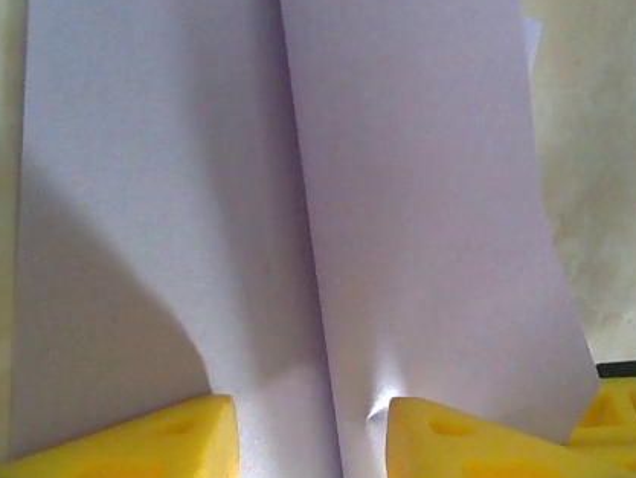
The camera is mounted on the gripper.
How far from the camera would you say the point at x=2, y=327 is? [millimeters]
Roughly 68 millimeters
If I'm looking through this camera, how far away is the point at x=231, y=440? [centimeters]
Roughly 9.1 centimeters
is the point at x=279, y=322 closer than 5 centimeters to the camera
No
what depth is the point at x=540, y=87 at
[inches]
Roughly 5.4 inches
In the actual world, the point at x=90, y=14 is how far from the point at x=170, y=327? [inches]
Roughly 1.7 inches
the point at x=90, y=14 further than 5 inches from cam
No
